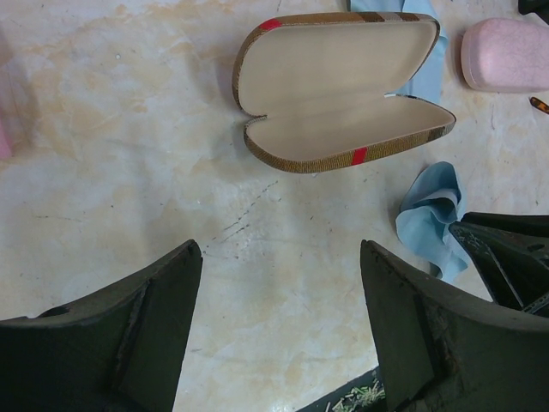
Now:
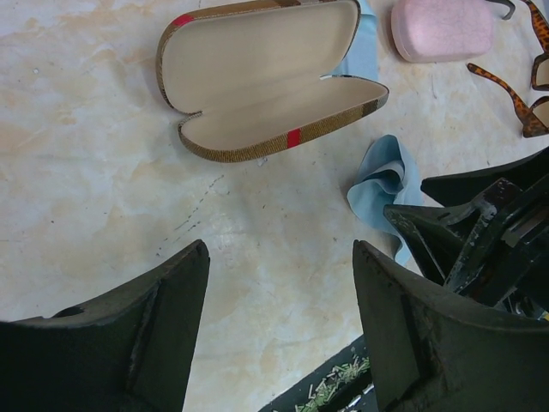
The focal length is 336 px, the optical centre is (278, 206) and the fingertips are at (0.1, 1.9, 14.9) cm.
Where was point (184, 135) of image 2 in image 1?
[250, 138]
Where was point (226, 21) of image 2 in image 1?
[310, 30]
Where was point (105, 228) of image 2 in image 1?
[159, 219]
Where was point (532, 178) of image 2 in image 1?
out of view
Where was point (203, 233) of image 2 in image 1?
[250, 236]
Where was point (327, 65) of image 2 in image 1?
[393, 83]
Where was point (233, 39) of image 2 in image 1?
[312, 47]
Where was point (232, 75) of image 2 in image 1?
[301, 83]
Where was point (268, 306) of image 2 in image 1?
[301, 318]
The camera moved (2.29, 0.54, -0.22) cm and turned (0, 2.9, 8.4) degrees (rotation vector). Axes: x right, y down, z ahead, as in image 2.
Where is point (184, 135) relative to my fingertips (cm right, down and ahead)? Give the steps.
Same point in image 1: (250, 138)
Lens distortion: small
Without the rotation = (250, 138) rotated by (0, -2.9, -8.4) degrees = (223, 144)
Shift in x = 223 - 184 = 39 px
Pixels from centre = 223 - 278 = -55 px
Depth = (focal length * move right - pixels from centre * move ahead) / shift = (336 * 2.29 - (-55) * (-0.22)) / 39 = (769.44 - 12.1) / 39 = 757.34 / 39 = 19.4 cm
Right of the camera = (x - centre x) * depth / focal length = (184 - 278) * 19.4 / 336 = -5.4 cm
Down from the camera = (y - centre y) * depth / focal length = (135 - 206) * 19.4 / 336 = -4.1 cm
Offset = (right, down, depth) - fingertips = (-5.4, -4.1, 19.4) - (0.1, 1.9, 14.9) = (-5.5, -6.0, 4.5) cm
Between the fingers? no
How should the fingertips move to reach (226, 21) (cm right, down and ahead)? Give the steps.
Same point in image 1: (310, 30)
Lens distortion: small
Without the rotation = (310, 30) rotated by (0, -2.9, -8.4) degrees = (267, 29)
Shift in x = 267 - 226 = 41 px
Pixels from centre = 267 - 278 = -11 px
Depth = (focal length * move right - pixels from centre * move ahead) / shift = (336 * 2.29 - (-11) * (-0.22)) / 41 = (769.44 - 2.42) / 41 = 767.02 / 41 = 18.7 cm
Right of the camera = (x - centre x) * depth / focal length = (226 - 278) * 18.7 / 336 = -2.9 cm
Down from the camera = (y - centre y) * depth / focal length = (21 - 206) * 18.7 / 336 = -10.3 cm
Offset = (right, down, depth) - fingertips = (-2.9, -10.3, 18.7) - (0.1, 1.9, 14.9) = (-3.0, -12.2, 3.8) cm
Between the fingers? no
